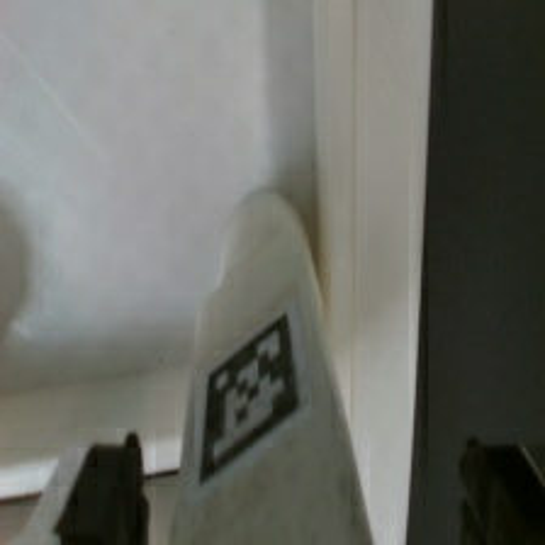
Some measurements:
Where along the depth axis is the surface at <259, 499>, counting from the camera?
I'd estimate 6.1 centimetres.
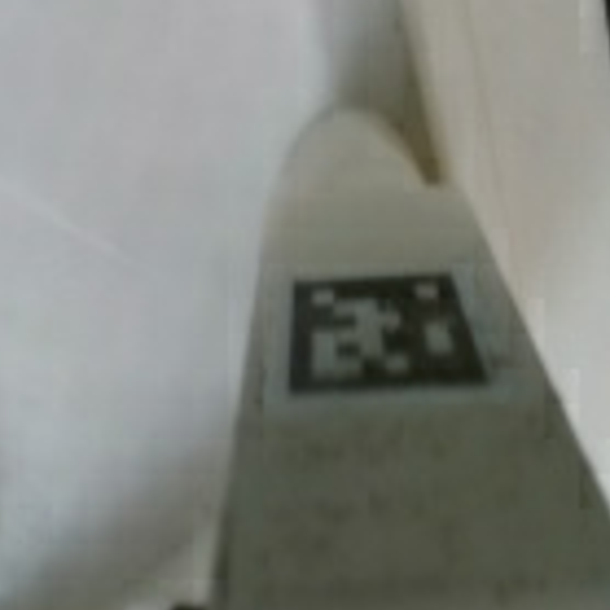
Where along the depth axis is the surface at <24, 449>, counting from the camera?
I'd estimate 14.4 centimetres.
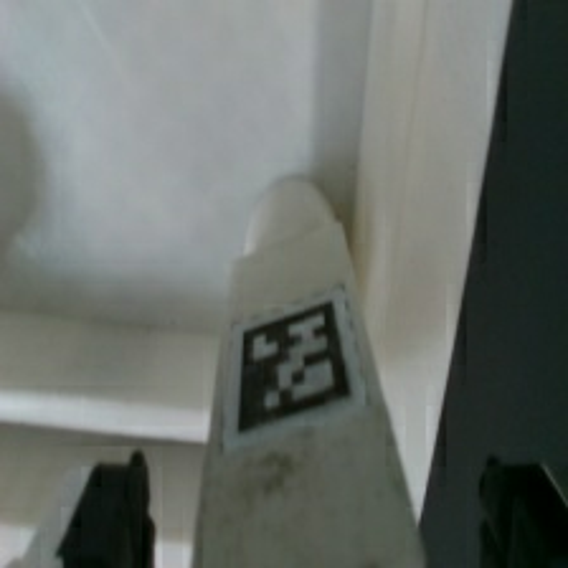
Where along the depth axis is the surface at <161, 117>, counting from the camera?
I'd estimate 12.3 centimetres.
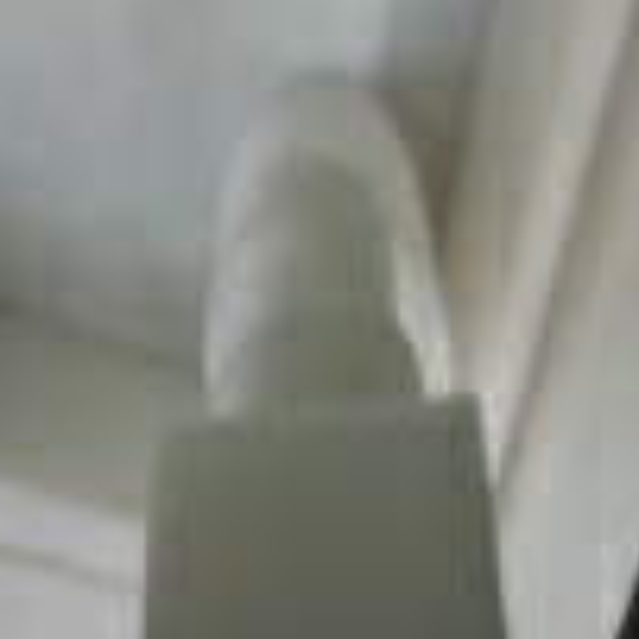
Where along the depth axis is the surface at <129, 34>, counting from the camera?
I'd estimate 14.8 centimetres.
